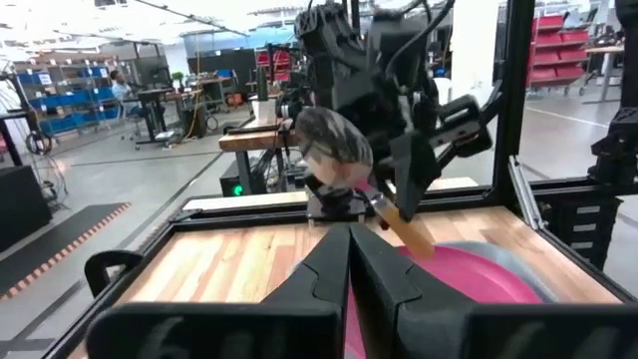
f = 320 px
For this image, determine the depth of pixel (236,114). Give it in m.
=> 5.202 meters
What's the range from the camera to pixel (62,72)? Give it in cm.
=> 449.8 centimeters
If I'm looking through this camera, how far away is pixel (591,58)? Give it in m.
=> 5.007 meters
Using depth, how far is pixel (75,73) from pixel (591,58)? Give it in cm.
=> 781.7 centimeters
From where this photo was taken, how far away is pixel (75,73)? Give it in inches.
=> 181.7 inches
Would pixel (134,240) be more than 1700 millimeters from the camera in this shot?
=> yes
